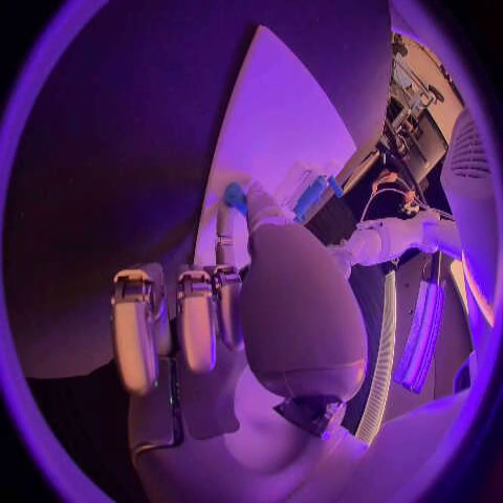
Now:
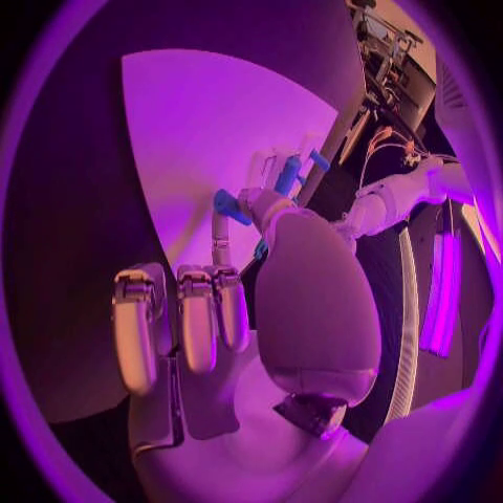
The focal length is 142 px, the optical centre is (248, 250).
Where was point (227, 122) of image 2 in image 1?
[291, 128]
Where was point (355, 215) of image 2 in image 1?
[354, 244]
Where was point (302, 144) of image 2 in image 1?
[326, 167]
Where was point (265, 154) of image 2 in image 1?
[305, 166]
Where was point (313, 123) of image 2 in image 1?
[338, 152]
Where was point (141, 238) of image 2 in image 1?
[188, 198]
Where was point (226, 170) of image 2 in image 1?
[274, 167]
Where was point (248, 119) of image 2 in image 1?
[303, 133]
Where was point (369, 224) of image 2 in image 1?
[365, 255]
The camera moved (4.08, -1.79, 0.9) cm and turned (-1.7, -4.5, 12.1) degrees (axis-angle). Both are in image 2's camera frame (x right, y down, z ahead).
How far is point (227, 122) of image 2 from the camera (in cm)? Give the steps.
Same point in image 1: (291, 128)
Lens distortion: too large to triangulate
Depth by eye ≈ 8.7 cm
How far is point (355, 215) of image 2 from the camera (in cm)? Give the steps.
Same point in image 1: (354, 244)
Lens distortion: too large to triangulate
Depth by eye ≈ 30.7 cm
